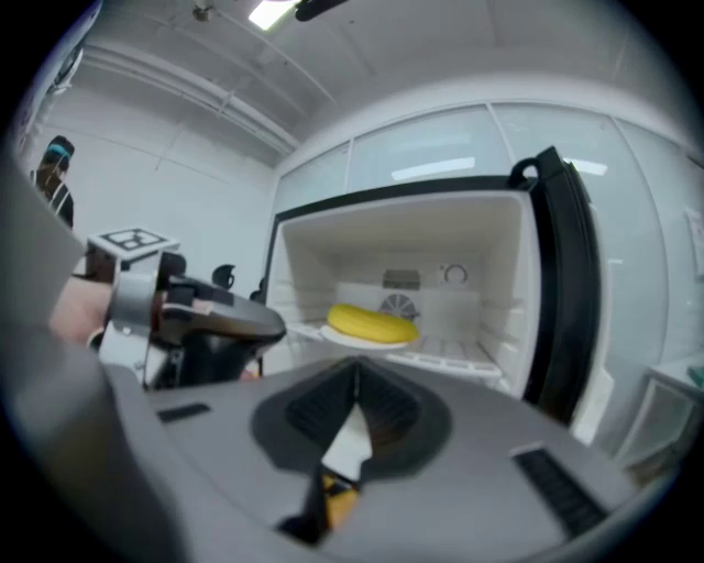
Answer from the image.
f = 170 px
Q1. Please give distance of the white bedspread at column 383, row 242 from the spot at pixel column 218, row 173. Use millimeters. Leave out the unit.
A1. can't see any white bedspread

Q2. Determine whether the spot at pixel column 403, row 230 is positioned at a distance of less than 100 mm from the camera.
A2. no

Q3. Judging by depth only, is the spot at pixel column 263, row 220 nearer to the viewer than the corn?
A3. no

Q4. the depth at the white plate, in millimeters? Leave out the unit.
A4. 225

